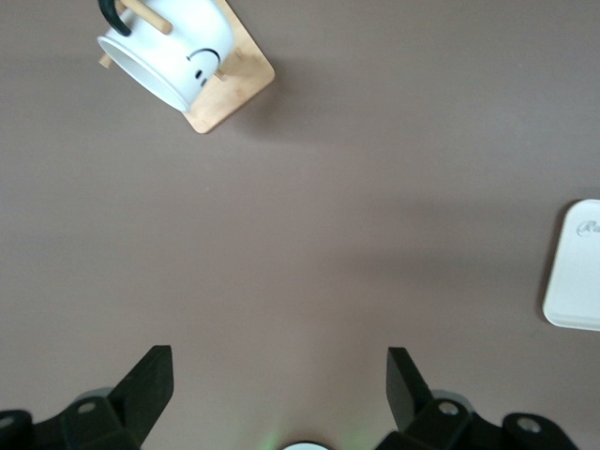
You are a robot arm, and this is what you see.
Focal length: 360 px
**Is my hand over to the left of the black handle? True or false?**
false

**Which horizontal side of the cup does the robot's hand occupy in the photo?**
right

